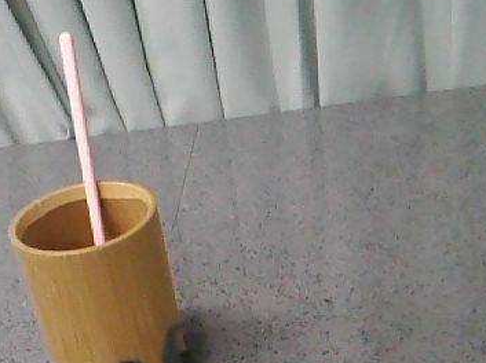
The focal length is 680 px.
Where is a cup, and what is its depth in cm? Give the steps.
Position in the image: (105, 307)
Opposite edges: (37, 319), (170, 274)
Size in the image = √((170 − 37)² + (319 − 274)²) = 140 px
Physical size ≈ 7.7 cm
Depth = focal length × physical size / size in the image = 680 × 7.7 / 140 = 37.4 cm
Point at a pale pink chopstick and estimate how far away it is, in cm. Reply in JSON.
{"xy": [69, 52], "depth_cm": 39.0}
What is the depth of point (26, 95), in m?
0.822
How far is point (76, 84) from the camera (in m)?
0.391
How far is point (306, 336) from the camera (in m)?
0.442
